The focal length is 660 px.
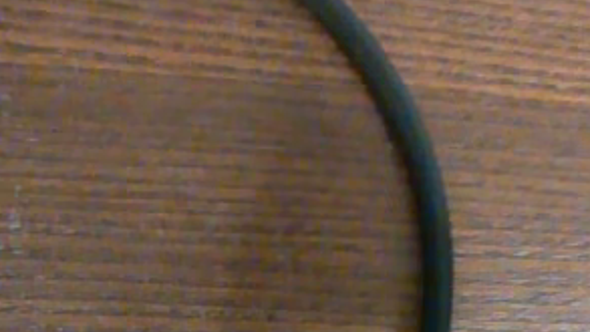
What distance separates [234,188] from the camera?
0.125 m

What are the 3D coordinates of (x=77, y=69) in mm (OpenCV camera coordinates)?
(-39, -17, 126)

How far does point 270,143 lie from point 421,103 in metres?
0.030

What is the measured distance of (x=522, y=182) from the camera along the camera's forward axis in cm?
12.6

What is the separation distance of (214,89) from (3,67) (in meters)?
0.037

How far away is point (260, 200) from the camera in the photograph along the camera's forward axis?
125 mm

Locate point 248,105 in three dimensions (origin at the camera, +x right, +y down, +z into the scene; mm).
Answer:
(-8, -11, 126)

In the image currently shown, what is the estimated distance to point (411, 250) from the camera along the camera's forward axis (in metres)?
0.124

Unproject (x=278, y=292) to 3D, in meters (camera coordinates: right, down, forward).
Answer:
(-0.003, 0.024, 0.124)

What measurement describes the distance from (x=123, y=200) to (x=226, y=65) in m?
0.031

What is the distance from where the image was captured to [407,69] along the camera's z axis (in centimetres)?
12.7

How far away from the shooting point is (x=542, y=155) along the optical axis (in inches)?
4.96

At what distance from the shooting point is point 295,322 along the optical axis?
12.3 cm

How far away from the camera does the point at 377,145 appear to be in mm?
126

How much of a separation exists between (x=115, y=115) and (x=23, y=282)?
0.034 meters

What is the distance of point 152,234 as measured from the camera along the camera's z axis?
124 mm

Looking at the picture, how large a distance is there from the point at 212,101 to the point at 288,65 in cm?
1.6

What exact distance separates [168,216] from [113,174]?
0.040 feet
